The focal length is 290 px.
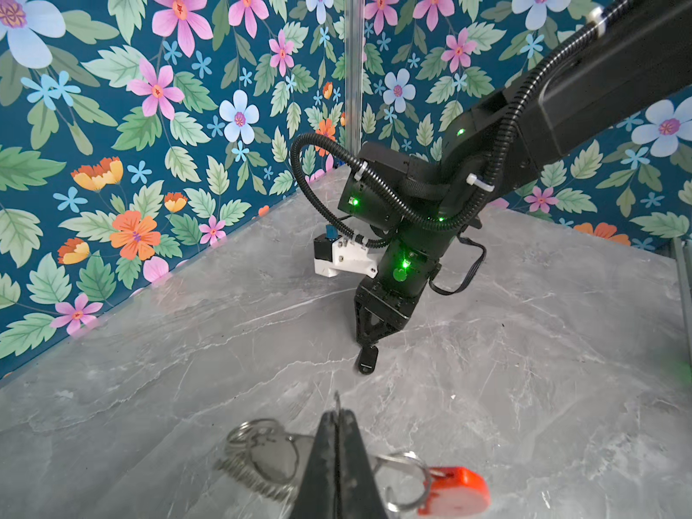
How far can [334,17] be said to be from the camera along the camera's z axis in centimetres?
65.5

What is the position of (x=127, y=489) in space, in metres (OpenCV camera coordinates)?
(-0.222, 0.219, 0.288)

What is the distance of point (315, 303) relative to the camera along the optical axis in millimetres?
460

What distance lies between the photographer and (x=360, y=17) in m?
0.680

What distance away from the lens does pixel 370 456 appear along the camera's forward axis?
0.308 metres

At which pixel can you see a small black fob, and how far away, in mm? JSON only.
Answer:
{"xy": [368, 359], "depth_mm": 380}

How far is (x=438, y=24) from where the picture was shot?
60.6 centimetres

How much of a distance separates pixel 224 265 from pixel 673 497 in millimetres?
622

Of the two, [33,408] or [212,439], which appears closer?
[212,439]

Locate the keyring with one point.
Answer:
[257, 453]

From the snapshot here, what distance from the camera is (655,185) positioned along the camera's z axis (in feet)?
1.787

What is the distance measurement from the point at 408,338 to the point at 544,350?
182 mm

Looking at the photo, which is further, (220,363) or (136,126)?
(136,126)

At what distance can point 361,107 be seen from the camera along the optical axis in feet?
2.618

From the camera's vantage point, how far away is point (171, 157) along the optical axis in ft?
1.575

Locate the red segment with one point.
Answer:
[453,488]

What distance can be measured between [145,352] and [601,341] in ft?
2.081

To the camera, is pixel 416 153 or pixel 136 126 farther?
pixel 416 153

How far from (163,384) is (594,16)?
1.712 feet

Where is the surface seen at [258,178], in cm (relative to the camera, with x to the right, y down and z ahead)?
(-19.4, -16.5, 63.8)
